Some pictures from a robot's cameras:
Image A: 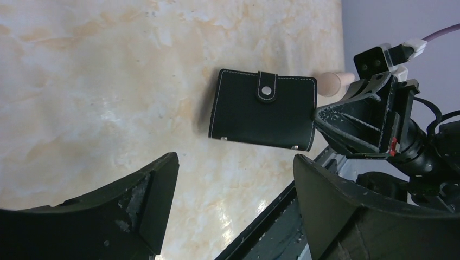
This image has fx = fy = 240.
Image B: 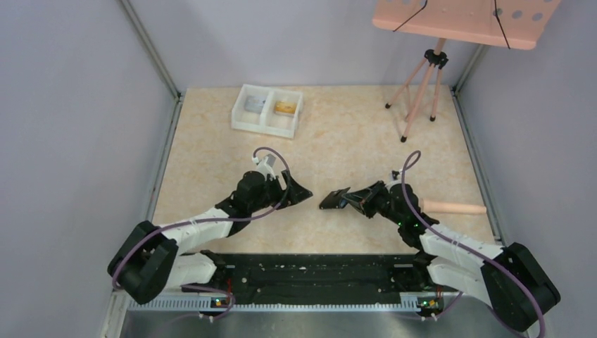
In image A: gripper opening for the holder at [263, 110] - 4 inches.
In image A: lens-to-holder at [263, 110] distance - 9 inches.
